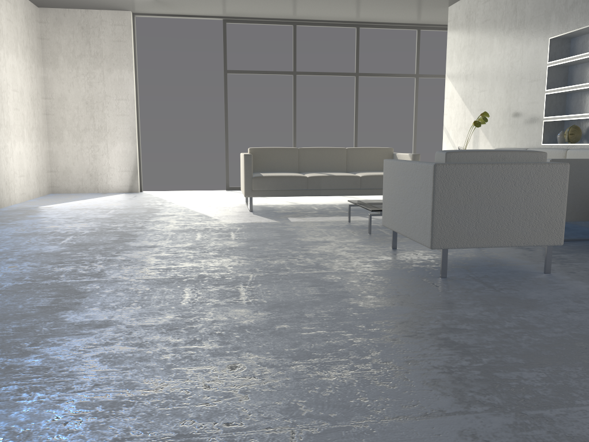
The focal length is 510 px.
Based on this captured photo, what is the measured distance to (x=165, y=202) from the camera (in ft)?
19.9

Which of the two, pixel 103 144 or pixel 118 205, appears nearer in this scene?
pixel 118 205

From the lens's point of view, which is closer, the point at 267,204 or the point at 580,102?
the point at 580,102

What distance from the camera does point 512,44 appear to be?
5.36 m

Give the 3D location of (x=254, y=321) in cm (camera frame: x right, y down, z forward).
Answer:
(-16, 39, 200)

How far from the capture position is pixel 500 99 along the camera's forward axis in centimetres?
560

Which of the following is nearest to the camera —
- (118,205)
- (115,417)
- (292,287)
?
(115,417)

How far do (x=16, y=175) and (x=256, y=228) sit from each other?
3.48 meters

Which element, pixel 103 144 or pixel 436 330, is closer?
pixel 436 330

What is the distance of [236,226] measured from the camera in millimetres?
4330

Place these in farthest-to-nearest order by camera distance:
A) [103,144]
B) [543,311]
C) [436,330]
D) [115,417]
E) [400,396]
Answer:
[103,144]
[543,311]
[436,330]
[400,396]
[115,417]

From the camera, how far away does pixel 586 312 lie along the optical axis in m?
2.12

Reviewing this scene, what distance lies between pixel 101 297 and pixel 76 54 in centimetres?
575

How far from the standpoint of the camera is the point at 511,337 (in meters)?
1.84

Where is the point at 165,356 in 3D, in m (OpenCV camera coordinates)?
(-0.42, 0.44, 1.67)

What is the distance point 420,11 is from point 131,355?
6667 mm

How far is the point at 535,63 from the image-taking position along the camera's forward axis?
4.98m

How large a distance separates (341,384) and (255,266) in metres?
1.50

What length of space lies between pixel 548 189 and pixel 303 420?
6.58 feet

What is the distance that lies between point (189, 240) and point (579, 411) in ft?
9.29

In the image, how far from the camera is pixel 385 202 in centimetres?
330

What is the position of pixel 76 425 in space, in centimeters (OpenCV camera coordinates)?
(-54, 50, 126)

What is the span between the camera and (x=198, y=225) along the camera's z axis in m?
4.39
